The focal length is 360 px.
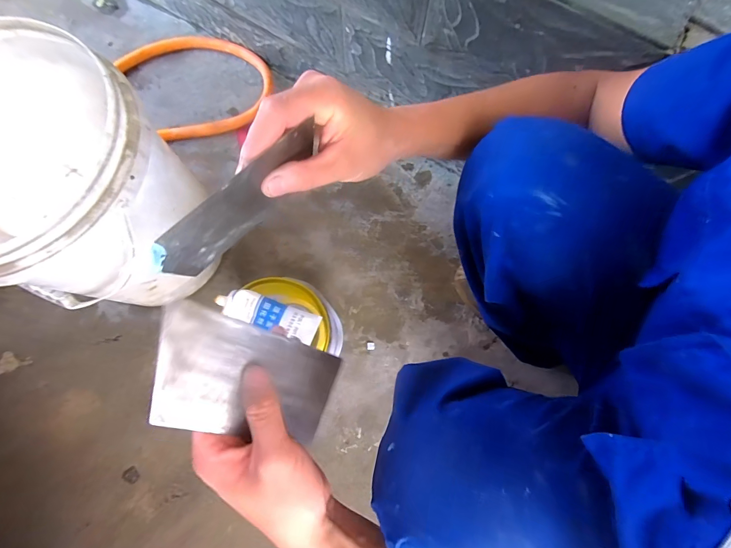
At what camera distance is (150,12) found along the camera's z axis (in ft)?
2.75

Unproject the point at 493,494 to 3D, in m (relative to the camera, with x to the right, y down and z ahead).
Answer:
(0.073, 0.126, 0.204)

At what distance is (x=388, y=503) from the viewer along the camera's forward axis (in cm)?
23.7

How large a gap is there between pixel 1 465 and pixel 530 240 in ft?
2.82

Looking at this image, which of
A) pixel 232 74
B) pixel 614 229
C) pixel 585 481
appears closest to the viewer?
pixel 585 481

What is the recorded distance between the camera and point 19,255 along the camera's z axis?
1.157 feet

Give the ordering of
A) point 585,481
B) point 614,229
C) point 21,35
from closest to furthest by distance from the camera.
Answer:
point 585,481, point 614,229, point 21,35

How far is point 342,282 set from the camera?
2.208ft

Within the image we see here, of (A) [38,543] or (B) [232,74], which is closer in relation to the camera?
(A) [38,543]

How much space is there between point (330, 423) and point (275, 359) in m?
0.39

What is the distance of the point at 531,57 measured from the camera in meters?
0.43

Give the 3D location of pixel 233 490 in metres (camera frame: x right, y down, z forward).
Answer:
(-0.084, 0.139, 0.227)

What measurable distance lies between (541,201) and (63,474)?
827 millimetres

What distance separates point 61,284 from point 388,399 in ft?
1.70

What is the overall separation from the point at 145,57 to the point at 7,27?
44.4 cm

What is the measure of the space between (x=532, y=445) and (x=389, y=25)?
563 millimetres

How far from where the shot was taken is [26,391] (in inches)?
24.25

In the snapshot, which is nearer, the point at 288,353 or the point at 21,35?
the point at 288,353

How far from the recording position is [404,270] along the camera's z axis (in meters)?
0.68

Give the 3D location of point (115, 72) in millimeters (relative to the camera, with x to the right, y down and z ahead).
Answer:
(-286, -232, 407)

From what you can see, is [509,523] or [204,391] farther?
[204,391]

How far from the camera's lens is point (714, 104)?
0.791ft

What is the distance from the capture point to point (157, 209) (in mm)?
471
